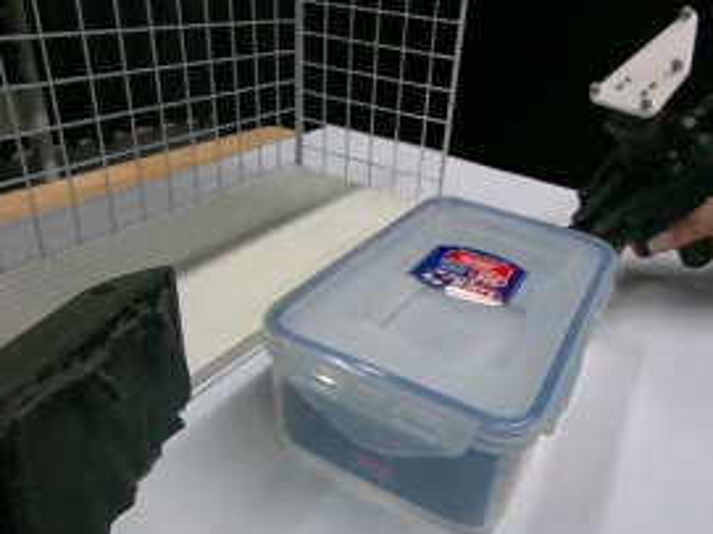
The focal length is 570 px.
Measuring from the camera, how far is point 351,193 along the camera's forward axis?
51.2 cm

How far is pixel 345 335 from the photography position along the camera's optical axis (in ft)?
0.77

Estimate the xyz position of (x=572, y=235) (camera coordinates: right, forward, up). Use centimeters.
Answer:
(13.0, 33.3, 1.9)

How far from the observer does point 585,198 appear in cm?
38.6

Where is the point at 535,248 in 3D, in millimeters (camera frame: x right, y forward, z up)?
(103, 319, 11)

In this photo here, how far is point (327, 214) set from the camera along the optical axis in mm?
470

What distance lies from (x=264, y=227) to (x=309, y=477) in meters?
0.23

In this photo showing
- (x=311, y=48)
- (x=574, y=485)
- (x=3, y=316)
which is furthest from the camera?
(x=311, y=48)

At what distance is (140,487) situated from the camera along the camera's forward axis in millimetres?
247

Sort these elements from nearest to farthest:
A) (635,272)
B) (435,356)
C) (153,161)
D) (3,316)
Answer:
1. (435,356)
2. (3,316)
3. (635,272)
4. (153,161)

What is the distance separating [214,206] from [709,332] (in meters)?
0.38

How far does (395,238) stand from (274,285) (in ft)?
0.32

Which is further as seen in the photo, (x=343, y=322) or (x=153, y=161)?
(x=153, y=161)

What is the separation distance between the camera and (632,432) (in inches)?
11.31

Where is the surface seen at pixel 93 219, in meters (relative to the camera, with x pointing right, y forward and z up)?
(-0.192, 0.439, 0.035)

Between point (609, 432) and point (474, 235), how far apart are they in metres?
0.13

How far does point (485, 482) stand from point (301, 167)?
0.41 m

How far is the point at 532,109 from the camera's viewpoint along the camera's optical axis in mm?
694

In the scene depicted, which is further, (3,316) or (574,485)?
(3,316)

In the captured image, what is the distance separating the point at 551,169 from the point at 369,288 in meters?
0.52

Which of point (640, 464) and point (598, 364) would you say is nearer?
point (640, 464)

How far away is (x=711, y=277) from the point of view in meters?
0.45

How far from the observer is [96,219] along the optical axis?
0.44m
